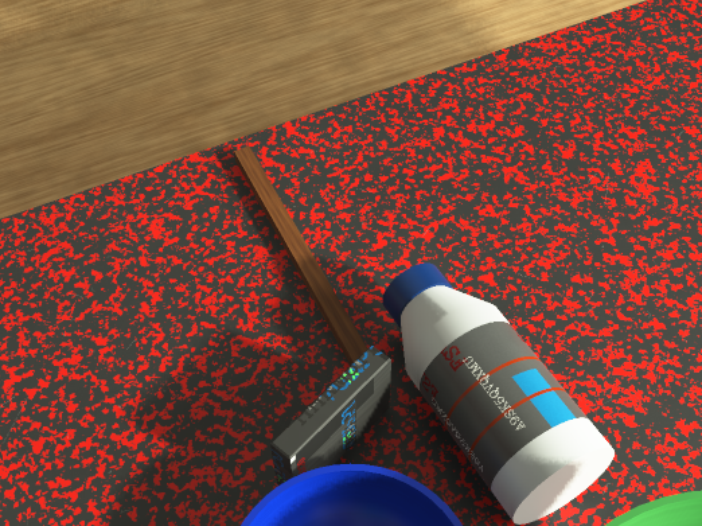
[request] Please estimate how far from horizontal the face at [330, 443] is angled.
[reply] 90 deg
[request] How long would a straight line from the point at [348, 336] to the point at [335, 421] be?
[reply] 7 centimeters
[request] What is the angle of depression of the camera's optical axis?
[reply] 51 deg
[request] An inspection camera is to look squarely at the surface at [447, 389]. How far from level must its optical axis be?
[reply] 32 deg
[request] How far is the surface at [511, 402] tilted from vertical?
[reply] 75 deg
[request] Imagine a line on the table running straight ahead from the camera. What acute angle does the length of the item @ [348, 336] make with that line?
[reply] 25 deg
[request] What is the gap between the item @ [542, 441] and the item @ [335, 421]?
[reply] 1 centimeter
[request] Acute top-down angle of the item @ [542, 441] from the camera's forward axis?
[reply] 29 deg
